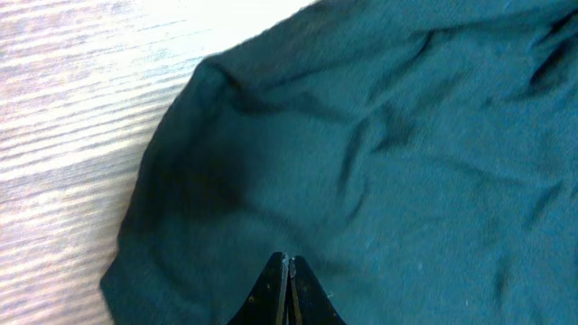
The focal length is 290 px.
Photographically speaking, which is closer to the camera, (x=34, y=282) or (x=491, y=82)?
(x=34, y=282)

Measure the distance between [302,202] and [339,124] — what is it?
42 mm

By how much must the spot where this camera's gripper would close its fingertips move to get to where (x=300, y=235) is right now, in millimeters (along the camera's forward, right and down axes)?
(48, 6, 1)

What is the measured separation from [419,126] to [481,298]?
104 mm

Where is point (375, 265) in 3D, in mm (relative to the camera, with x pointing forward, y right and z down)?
(150, 44, 53)

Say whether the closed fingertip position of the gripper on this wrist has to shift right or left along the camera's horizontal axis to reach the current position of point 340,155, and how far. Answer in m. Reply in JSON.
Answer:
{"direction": "right", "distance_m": 0.025}

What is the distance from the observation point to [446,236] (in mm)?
157

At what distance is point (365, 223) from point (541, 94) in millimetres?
123

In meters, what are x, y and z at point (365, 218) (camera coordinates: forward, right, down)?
(0.148, 0.038, 0.028)

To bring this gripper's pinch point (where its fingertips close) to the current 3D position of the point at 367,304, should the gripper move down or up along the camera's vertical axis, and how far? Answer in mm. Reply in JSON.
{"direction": "down", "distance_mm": 40}

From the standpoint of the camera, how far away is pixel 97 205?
0.419 ft

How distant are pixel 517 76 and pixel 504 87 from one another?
1.0 cm

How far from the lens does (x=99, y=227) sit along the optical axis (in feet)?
0.42

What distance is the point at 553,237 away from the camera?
16.8cm

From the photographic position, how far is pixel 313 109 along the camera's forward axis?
141mm

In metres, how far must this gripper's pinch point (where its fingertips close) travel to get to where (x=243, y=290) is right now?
0.06

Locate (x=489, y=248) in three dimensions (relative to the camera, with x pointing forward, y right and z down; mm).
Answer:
(162, 111, 47)

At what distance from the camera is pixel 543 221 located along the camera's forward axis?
167 millimetres

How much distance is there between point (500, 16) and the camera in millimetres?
153

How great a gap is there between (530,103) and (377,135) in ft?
0.30

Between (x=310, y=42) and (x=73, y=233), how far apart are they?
0.14 meters

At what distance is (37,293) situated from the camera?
12.5 cm

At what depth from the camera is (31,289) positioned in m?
0.12

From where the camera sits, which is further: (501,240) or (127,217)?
(501,240)

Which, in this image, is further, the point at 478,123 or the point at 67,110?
the point at 478,123
